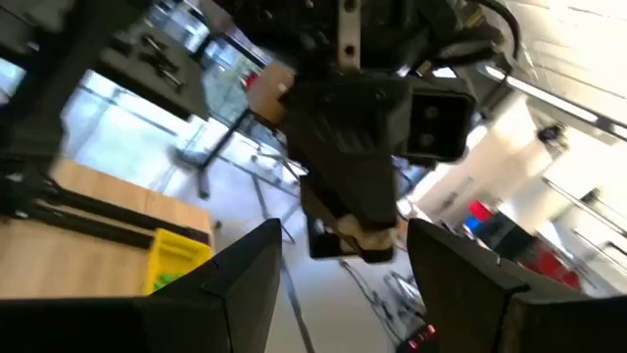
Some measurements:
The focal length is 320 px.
[request] What is the distance between the trinket at pixel (x=372, y=238) and the spot at (x=250, y=183), measured point to point? (Unit: m) Digits only.
[reply] 3.16
[request] Quick one: depth of the trinket at pixel (x=372, y=238)? (Unit: m) Digits only.
[reply] 0.13
[request] i need the depth for the spot at (x=601, y=184)
(Unit: m) Digits only.
[reply] 3.99
[request] Which object has the greater depth, the spot at (x=324, y=148) or the spot at (x=133, y=146)?
[reply] spot at (x=133, y=146)
[request] Which has the larger distance to the camera, the spot at (x=409, y=335) or the spot at (x=8, y=54)?
[reply] spot at (x=409, y=335)
[request] How far into the scene is the spot at (x=172, y=43), counting from the camera? (Unit: m) Digits only.
[reply] 1.17
[request] Estimate the real-world distance between the spot at (x=324, y=148) and the spot at (x=601, y=184). (Unit: m) Digits only.
[reply] 5.25
[request] Could you check if the spot at (x=250, y=183) is closer to the camera than 5 m? Return a boolean.
[reply] True
